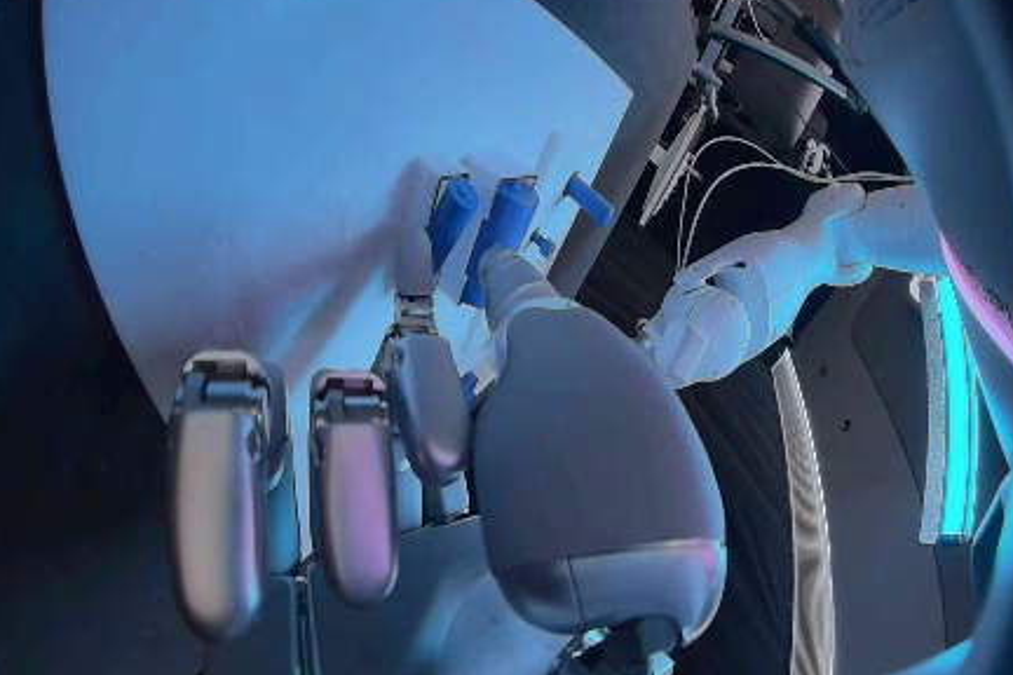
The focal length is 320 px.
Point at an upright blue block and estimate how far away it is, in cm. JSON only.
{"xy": [505, 221], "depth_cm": 14.7}
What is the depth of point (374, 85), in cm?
8.4
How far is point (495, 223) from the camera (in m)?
0.149
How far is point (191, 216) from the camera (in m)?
0.062
